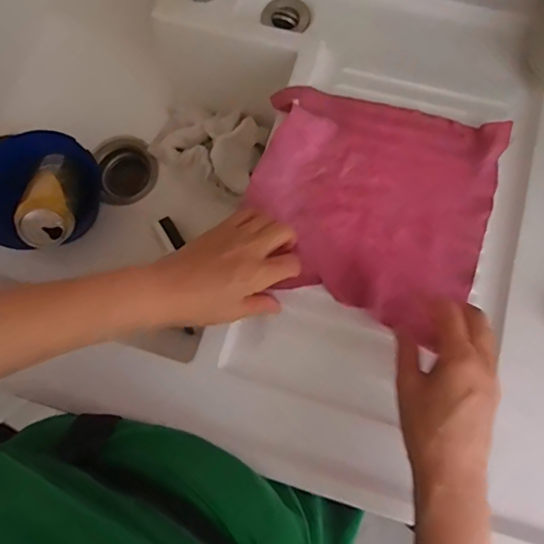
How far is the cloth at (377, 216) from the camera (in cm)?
50.6
